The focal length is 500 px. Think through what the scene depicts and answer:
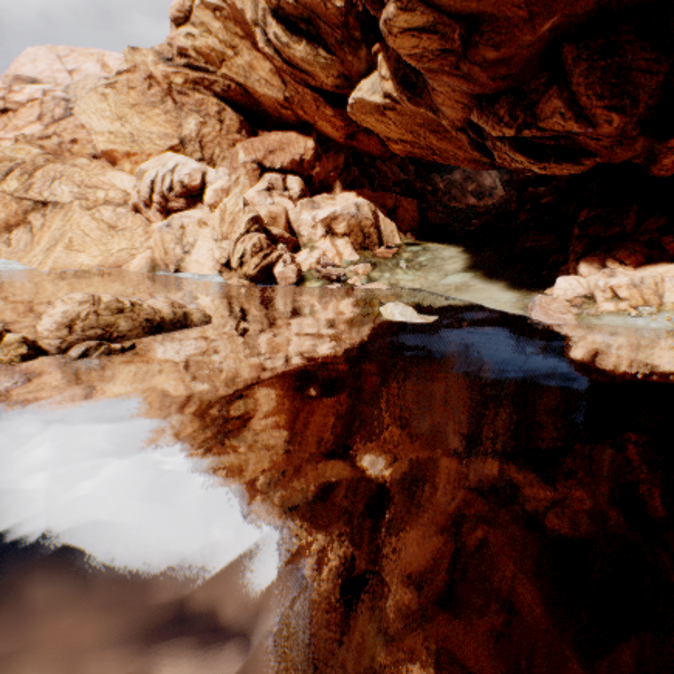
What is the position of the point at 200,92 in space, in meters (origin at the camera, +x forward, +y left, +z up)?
(59.79, 16.57, 30.24)

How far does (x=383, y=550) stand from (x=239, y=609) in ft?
9.88

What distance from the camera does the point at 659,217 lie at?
1380 inches

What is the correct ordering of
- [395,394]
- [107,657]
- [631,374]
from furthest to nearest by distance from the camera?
[631,374] > [395,394] > [107,657]

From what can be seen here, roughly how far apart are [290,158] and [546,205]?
30.0 meters

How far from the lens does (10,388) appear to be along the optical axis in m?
21.3

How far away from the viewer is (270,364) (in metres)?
23.4

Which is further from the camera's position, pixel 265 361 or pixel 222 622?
pixel 265 361

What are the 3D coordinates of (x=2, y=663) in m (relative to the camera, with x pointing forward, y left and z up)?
(9.00, 5.11, -4.97)

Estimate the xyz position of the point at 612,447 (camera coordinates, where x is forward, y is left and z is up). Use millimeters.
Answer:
(14861, -8485, -3322)

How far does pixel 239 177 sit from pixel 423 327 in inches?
1304

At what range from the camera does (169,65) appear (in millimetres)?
60159

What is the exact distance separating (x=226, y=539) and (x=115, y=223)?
60388 mm

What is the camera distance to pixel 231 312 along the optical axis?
3528 centimetres

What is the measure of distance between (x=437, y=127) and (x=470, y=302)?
17.3 m

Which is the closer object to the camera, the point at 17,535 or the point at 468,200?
the point at 17,535

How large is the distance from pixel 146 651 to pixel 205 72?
6334cm

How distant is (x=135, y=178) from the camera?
228 feet

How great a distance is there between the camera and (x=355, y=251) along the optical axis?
5284 cm

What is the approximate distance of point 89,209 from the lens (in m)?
63.6

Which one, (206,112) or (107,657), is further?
(206,112)

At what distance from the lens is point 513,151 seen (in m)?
33.2

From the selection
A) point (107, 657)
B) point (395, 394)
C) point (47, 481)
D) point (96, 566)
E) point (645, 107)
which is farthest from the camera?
point (645, 107)
